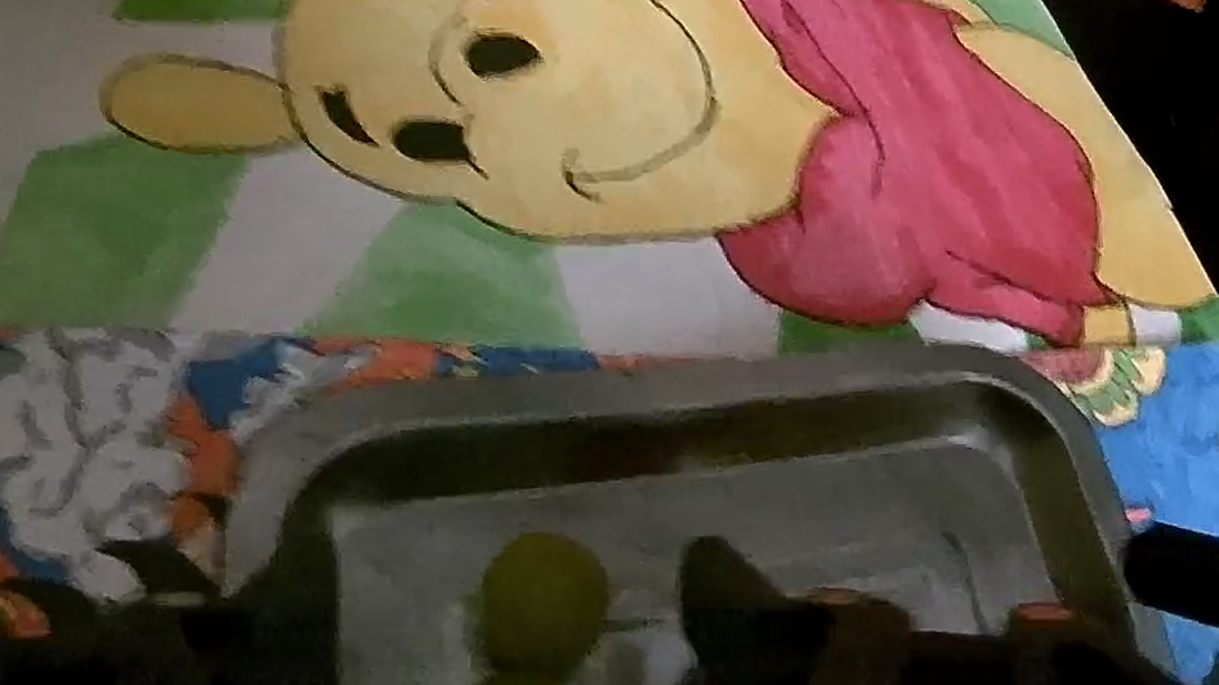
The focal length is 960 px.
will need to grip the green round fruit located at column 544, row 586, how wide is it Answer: Close to 2.5 cm.
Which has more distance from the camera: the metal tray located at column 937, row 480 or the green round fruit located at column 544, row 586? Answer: It would be the metal tray.
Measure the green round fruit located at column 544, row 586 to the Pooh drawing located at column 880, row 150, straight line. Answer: About 19.2 cm apart.
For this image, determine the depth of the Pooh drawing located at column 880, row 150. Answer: 28.8 cm.
